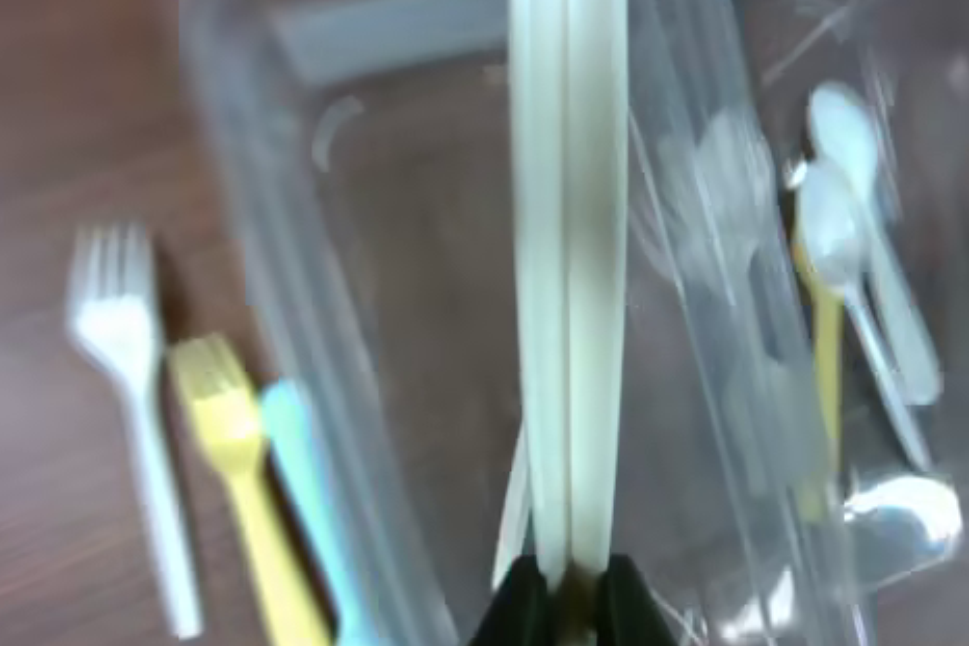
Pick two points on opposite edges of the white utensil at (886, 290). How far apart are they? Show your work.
Physical size ≈ 16.5 cm
Edges: (831, 84), (916, 403)
Size in pixels = √((916 - 831)² + (403 - 84)²) = 330 px
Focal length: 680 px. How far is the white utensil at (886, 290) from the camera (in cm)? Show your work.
Distance from the camera = focal length · physical size / size in pixels = 680 · 16.5 / 330 = 34.0 cm
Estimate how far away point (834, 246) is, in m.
0.33
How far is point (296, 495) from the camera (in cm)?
28.3
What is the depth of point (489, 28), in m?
0.30
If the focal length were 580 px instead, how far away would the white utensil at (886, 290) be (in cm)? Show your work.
Distance from the camera = focal length · physical size / size in pixels = 580 · 16.5 / 330 = 29.0 cm
